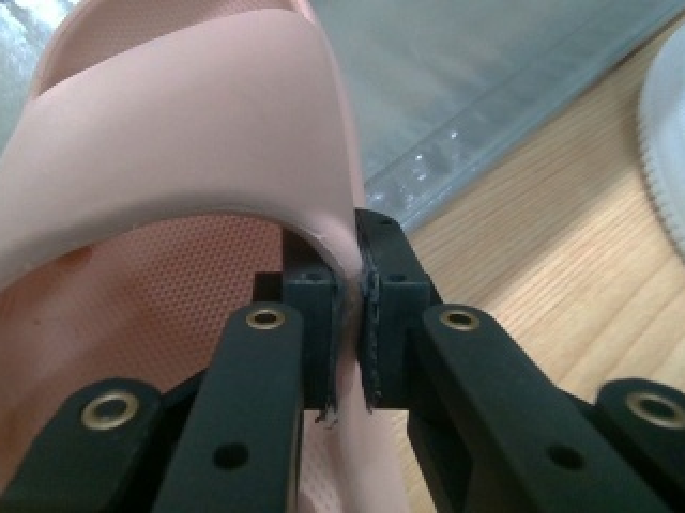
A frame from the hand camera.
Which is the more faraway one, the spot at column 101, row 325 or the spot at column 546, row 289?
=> the spot at column 546, row 289
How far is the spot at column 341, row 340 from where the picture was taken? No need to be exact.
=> 9 cm
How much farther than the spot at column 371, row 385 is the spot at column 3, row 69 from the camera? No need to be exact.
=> 13 cm
